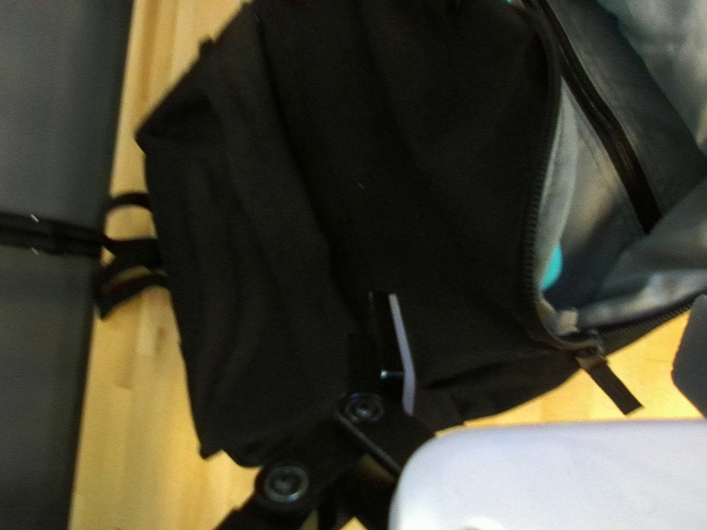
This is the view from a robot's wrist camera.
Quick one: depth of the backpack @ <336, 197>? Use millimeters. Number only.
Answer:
290
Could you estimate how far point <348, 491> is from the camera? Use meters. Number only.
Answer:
0.100
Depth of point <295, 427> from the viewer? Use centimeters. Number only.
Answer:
29.8
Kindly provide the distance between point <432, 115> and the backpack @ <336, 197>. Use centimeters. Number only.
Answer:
7.1
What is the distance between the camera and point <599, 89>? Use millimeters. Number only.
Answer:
321
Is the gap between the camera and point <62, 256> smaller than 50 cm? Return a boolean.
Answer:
False
